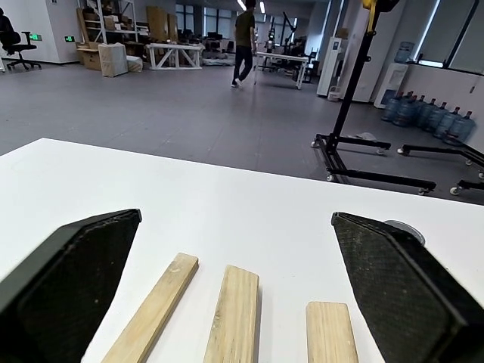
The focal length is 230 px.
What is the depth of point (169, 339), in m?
0.196
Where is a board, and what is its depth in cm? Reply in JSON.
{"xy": [131, 348], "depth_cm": 17.7}
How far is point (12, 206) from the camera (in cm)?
31.4
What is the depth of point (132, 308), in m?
0.218
